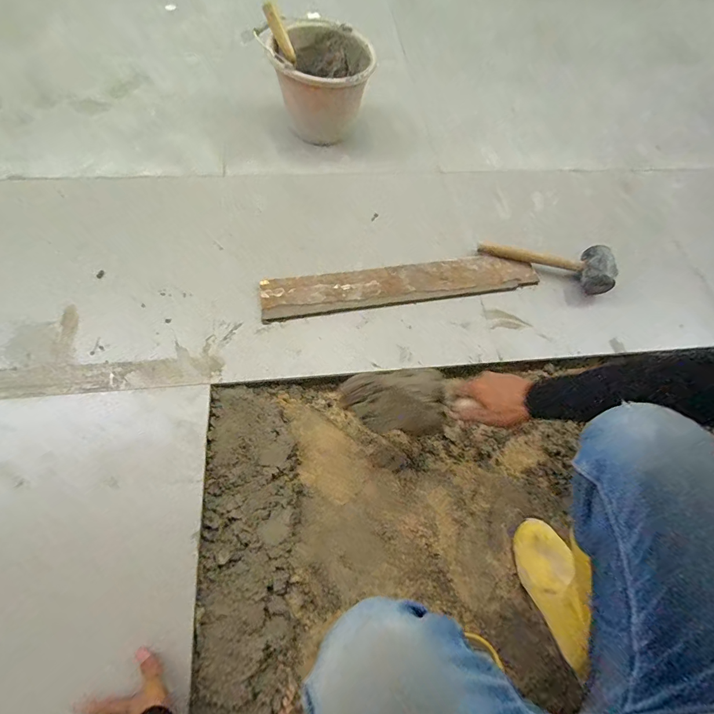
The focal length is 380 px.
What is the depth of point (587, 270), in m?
0.86
